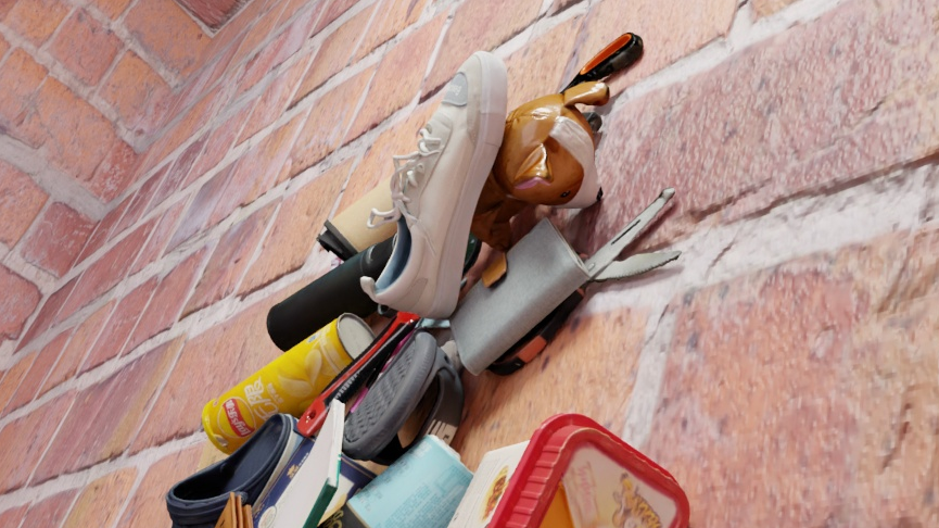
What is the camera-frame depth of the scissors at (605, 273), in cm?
85.1
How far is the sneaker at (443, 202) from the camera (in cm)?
89.0
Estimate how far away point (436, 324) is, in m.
1.02
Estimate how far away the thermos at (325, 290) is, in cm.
112.0
